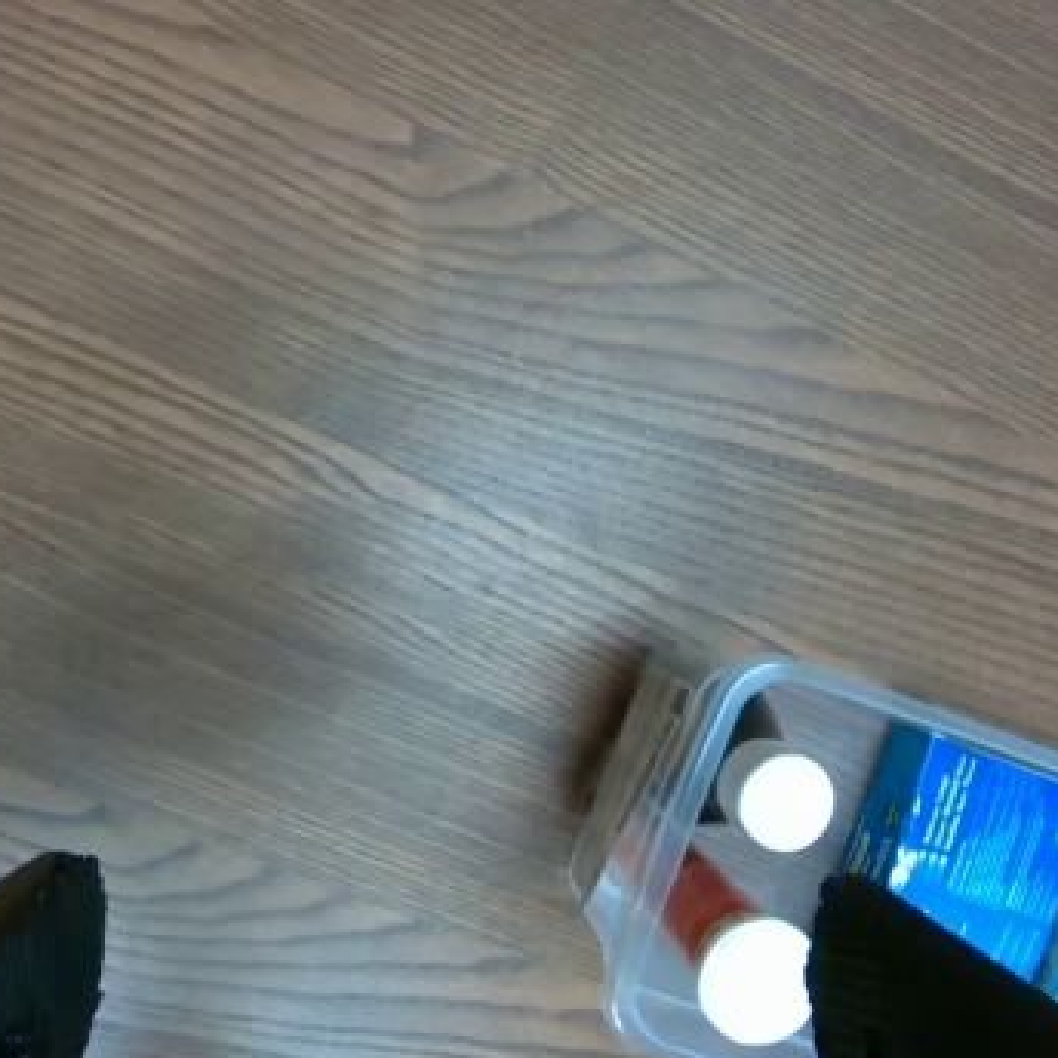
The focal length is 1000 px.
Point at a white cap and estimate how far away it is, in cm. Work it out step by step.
Pixel: (751, 998)
Edge pixels: (755, 918), (755, 1044)
Apparent span = 1044 - 918 = 126 px
Real span ≈ 3.5 cm
Distance = focal length · real span / apparent span = 1000 · 3.5 / 126 = 27.8 cm
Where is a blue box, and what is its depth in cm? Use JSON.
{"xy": [973, 835], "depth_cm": 39.5}
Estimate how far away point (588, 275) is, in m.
0.39
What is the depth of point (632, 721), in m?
0.39
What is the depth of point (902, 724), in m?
0.41
